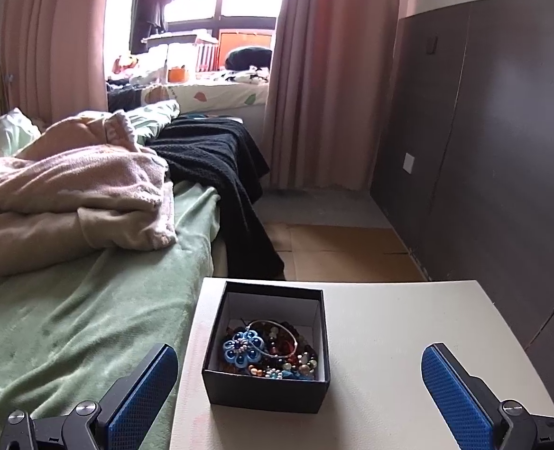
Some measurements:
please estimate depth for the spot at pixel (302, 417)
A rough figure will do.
0.22 meters
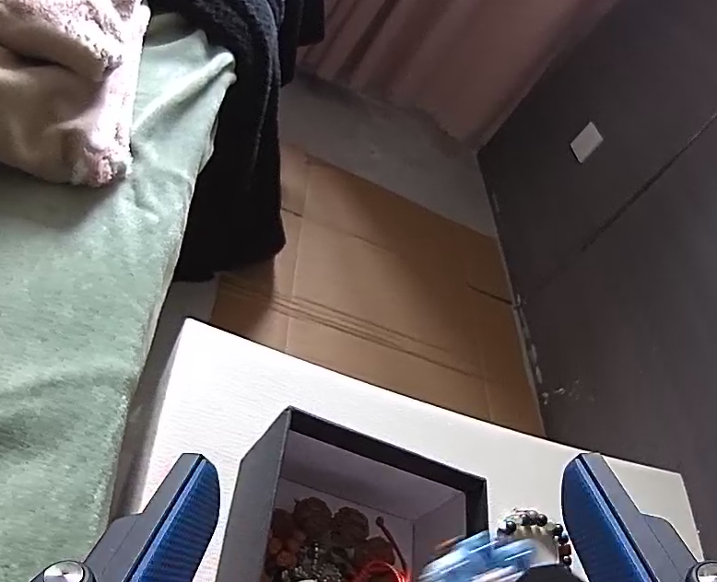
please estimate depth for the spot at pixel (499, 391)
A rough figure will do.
1.09 meters
